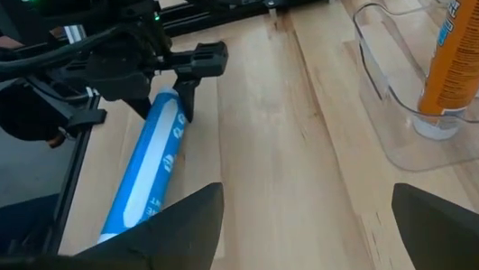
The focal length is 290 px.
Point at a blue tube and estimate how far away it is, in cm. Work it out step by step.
Pixel: (139, 198)
Edge pixels: (129, 163), (169, 178)
Size in the image = √((169 − 129)² + (178 − 163)²) = 43 px
Actual size ≈ 4.4 cm
Distance from the camera = focal length × actual size ÷ size in the image = 290 × 4.4 ÷ 43 = 29.7 cm
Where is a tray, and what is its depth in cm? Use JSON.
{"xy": [396, 33], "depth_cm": 44.4}
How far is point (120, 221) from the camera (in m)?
0.275
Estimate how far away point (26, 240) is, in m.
0.343
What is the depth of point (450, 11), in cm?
23.2
